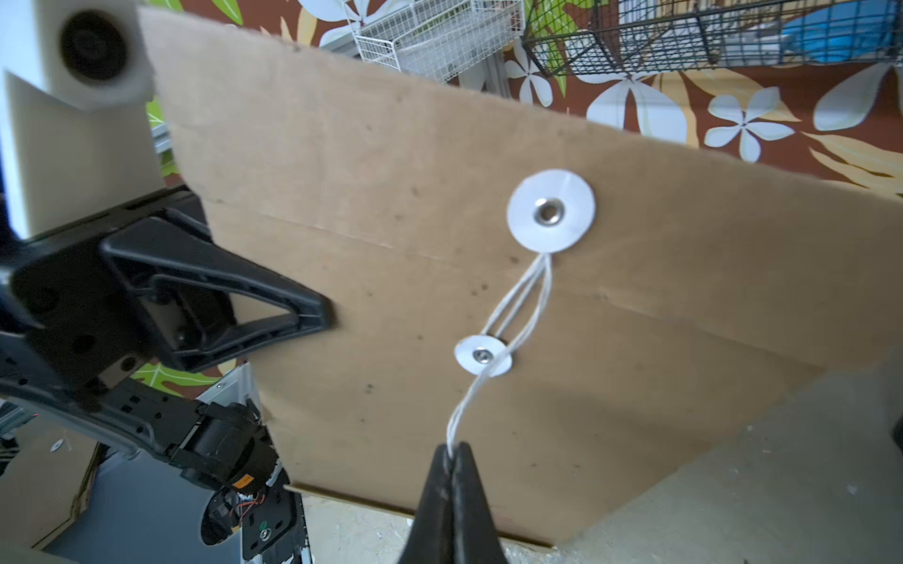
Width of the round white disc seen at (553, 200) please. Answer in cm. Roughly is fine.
Just about 2 centimeters.
